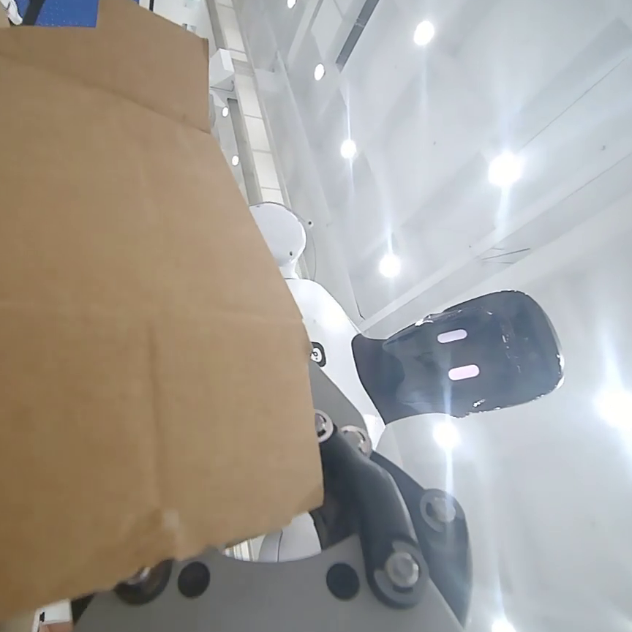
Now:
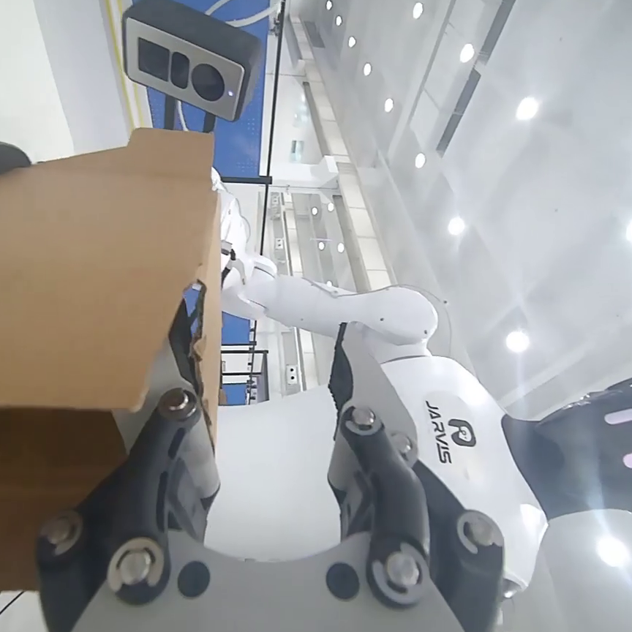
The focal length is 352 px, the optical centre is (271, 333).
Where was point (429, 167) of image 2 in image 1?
[328, 80]
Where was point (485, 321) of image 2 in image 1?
[365, 246]
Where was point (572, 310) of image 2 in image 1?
[436, 240]
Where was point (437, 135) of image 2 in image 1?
[337, 46]
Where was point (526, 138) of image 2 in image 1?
[419, 64]
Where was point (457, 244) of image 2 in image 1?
[347, 168]
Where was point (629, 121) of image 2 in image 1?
[509, 62]
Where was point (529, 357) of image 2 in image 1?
[399, 279]
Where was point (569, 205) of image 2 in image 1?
[447, 140]
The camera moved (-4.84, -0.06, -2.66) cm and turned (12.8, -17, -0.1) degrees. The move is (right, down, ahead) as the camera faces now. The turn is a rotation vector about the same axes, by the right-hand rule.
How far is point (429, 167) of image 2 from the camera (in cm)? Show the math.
In image 1: (328, 80)
Lens distortion: too large to triangulate
Estimated depth ≈ 551.6 cm
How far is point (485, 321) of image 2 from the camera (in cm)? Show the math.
In image 1: (365, 246)
Lens distortion: small
With the camera's turn undone = (365, 246) rotated by (-12.8, 17, 0.1) degrees = (486, 321)
Shift in x = 486 - 485 = 1 px, too small to triangulate
Estimated depth ≈ 469.6 cm
